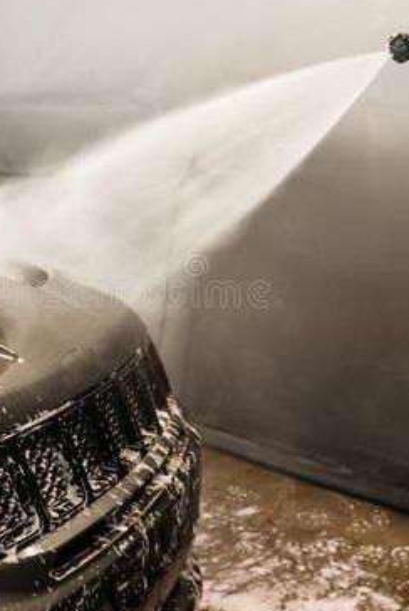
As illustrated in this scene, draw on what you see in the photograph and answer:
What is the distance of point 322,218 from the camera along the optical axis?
16.2 ft

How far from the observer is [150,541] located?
228 cm

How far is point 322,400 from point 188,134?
1.85 metres

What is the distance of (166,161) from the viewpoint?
223 inches

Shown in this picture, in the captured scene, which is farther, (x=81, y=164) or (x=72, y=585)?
(x=81, y=164)

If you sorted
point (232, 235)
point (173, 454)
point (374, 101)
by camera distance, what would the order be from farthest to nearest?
point (232, 235)
point (374, 101)
point (173, 454)

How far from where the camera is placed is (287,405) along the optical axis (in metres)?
5.24

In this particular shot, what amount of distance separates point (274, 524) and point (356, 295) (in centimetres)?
130

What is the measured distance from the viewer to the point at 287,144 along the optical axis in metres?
5.07

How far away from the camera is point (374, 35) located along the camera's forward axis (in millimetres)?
4491

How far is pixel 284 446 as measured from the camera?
529 cm

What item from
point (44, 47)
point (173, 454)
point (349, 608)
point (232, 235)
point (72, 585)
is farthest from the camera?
point (44, 47)

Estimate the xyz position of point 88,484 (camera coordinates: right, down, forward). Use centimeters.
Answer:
(-29, 45, 218)

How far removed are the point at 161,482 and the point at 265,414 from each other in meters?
2.96

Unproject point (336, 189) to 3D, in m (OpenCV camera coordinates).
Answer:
(0.71, -0.63, 4.82)

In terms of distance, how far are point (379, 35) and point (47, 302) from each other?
8.74 feet

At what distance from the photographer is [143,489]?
7.78 feet

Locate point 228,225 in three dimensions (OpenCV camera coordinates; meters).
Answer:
(0.15, -0.50, 5.42)

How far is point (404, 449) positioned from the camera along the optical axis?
4777mm

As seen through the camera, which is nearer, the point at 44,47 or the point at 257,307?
the point at 257,307

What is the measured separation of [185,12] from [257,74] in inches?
27.0

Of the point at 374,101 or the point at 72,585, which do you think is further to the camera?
the point at 374,101

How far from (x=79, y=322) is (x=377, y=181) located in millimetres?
2559
